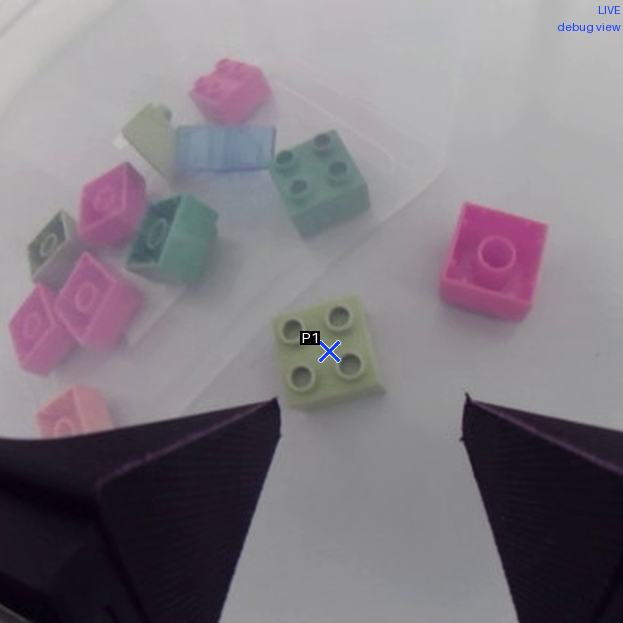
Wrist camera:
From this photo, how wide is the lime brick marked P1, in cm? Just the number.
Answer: 3.1
